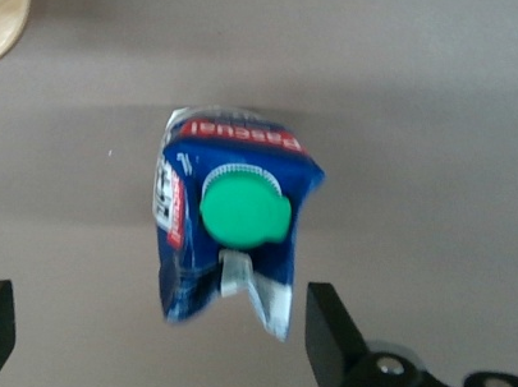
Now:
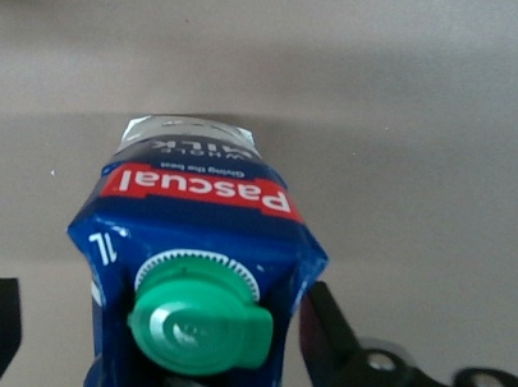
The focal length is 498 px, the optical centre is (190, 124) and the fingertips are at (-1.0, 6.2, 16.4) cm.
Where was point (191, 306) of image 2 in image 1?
[239, 197]
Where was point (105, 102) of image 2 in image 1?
[153, 97]
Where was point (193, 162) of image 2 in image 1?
[236, 121]
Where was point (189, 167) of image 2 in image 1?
[234, 123]
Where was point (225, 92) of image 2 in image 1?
[249, 89]
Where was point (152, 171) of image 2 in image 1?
[210, 123]
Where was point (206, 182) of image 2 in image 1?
[245, 130]
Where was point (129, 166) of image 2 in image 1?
[195, 120]
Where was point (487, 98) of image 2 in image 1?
[461, 99]
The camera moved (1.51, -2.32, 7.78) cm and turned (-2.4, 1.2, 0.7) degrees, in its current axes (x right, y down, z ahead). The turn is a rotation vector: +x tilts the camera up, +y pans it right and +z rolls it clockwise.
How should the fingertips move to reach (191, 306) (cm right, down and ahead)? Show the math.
Match in image 1: (239, 197)
Lens distortion: small
Without the rotation = (239, 197) rotated by (2.4, -1.2, -0.7) degrees = (229, 175)
Shift in y = 175 − 306 = -131 px
Pixels from centre = 175 − 124 = 51 px
Depth = (focal length × move down − pixels from centre × move ahead) ÷ shift = (498 × (-2.32) − 51 × 7.78) ÷ (-131) = (-1155.36 − 396.78) ÷ (-131) = -1552.14 ÷ (-131) = 11.8 cm
Right of the camera = (x − centre x) × depth ÷ focal length = (191 − 190) × 11.8 ÷ 498 = 0.0 cm
Down from the camera = (y − centre y) × depth ÷ focal length = (306 − 124) × 11.8 ÷ 498 = 4.3 cm
From the fingertips = (right, down, depth) − fingertips = (0.0, 4.3, 11.8) − (-1.0, 6.2, 16.4) = (1.0, -1.9, -4.6) cm
Between the fingers? no
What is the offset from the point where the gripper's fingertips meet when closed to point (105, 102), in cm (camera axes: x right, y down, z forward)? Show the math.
Match in image 1: (153, 97)
Lens distortion: small
Without the rotation = (153, 97) rotated by (2.4, -1.2, -0.7) degrees = (142, 76)
Shift in x = 142 − 105 = 37 px
Pixels from centre = 142 − 190 = -48 px
Depth = (focal length × move right − pixels from centre × move ahead) ÷ shift = (498 × 1.51 − (-48) × 7.78) ÷ 37 = (751.98 − (-373.44)) ÷ 37 = 1125.42 ÷ 37 = 30.4 cm
Right of the camera = (x − centre x) × depth ÷ focal length = (105 − 190) × 30.4 ÷ 498 = -5.2 cm
Down from the camera = (y − centre y) × depth ÷ focal length = (102 − 124) × 30.4 ÷ 498 = -1.3 cm
From the fingertips = (right, down, depth) − fingertips = (-5.2, -1.3, 30.4) − (-1.0, 6.2, 16.4) = (-4.2, -7.5, 14.0) cm
Between the fingers? no
